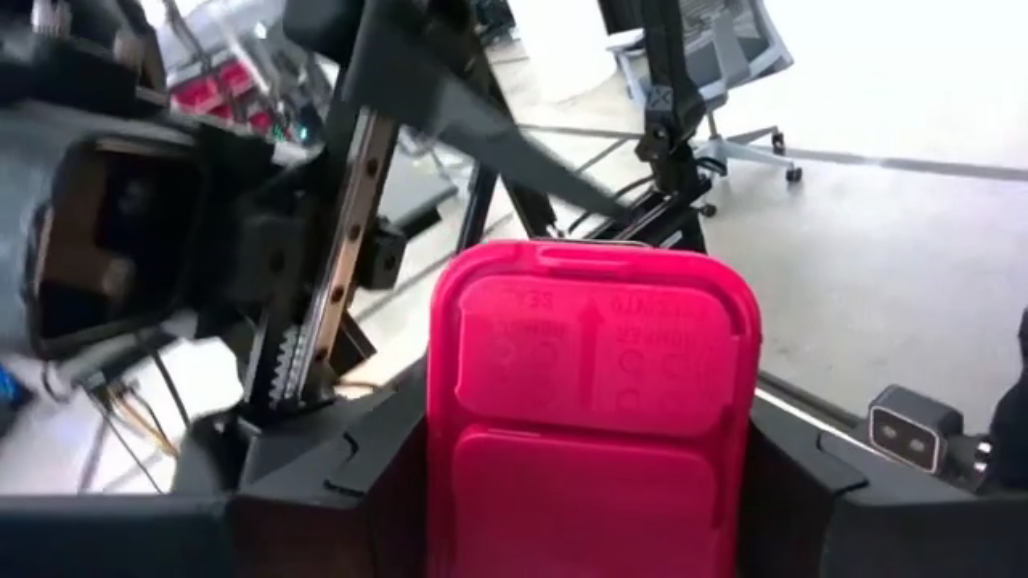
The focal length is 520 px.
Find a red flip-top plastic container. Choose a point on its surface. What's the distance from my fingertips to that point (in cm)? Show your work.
Where the fingertips would meet: at (566, 384), depth ≈ 11.0 cm
Red flip-top plastic container: at (595, 347), depth ≈ 7.3 cm
Forward = object depth − fingertip depth = 7.3 − 11.0 = -3.7 cm
Right of the fingertips ≈ 0.1 cm
Down from the fingertips ≈ -1.2 cm
Straight-line distance = √(forward² + right² + down²) = √((-3.7)² + 0.1² + (-1.2)²) = 3.9 cm
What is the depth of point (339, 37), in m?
0.125
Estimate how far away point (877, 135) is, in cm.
220.7
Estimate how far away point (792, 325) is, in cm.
161.3
